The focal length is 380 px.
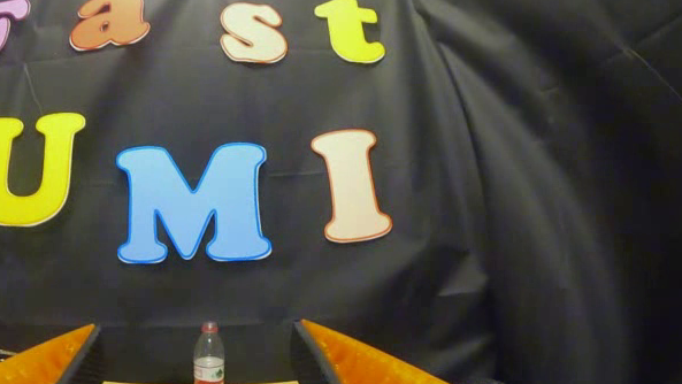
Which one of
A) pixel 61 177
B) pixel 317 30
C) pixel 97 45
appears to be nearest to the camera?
pixel 61 177

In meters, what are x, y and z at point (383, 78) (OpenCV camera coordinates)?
(0.139, -0.348, 0.996)

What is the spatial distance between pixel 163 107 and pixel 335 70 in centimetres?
47.1

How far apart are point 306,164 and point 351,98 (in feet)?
0.813

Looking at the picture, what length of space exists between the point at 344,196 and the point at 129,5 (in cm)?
85.3

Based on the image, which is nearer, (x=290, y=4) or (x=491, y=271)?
(x=491, y=271)

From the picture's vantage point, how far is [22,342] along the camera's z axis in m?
0.546

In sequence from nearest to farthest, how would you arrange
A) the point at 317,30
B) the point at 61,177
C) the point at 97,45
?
the point at 61,177
the point at 97,45
the point at 317,30

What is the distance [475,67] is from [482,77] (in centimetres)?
4.0

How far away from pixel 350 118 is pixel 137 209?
580mm

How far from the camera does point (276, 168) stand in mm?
850

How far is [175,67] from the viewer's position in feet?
2.665

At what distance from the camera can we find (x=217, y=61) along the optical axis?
2.813 ft

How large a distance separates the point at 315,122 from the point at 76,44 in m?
0.695

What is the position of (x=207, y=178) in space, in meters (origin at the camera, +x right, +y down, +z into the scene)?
(-0.299, -0.034, 0.790)

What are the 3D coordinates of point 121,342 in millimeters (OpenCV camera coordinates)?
(-455, 400, 657)

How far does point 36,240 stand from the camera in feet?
1.988

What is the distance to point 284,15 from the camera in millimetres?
966

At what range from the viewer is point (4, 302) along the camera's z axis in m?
0.540

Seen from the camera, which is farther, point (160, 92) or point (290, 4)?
point (290, 4)

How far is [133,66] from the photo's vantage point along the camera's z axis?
0.772 metres

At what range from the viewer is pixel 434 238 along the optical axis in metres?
0.905

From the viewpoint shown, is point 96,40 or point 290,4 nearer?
point 96,40
